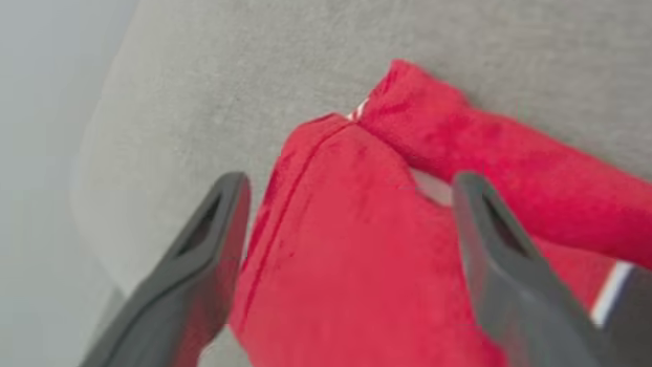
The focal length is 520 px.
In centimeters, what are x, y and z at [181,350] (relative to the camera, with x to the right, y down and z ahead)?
(-2.1, 2.4, 7.6)

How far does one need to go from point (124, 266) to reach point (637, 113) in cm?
34.2

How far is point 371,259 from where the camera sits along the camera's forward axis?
197 millimetres

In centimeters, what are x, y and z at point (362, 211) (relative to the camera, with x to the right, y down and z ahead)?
(1.5, 1.1, 20.8)

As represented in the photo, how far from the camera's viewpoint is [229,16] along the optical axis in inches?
14.89

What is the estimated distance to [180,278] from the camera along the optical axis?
0.270 ft

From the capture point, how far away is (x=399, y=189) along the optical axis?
19.9 centimetres

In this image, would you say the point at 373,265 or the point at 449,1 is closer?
the point at 373,265

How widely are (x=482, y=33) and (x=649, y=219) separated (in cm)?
10.7

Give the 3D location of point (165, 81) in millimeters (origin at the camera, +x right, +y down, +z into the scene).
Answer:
(-130, -84, 419)

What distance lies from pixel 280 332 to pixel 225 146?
14.4 cm

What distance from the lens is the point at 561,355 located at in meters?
0.067

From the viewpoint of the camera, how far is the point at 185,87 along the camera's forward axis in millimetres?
390

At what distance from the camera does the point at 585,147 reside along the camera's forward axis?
0.173 m

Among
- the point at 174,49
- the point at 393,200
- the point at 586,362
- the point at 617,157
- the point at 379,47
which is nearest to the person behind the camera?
the point at 586,362

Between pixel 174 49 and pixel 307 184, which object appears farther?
pixel 174 49

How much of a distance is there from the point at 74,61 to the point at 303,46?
70.6cm

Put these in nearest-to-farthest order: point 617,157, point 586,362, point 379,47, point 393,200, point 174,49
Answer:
1. point 586,362
2. point 617,157
3. point 393,200
4. point 379,47
5. point 174,49

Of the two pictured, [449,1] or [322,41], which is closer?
[449,1]

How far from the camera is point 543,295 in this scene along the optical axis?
0.075 meters

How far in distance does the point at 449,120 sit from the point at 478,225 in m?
0.123

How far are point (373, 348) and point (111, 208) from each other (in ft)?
1.008

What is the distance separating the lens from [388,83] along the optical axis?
0.238 metres
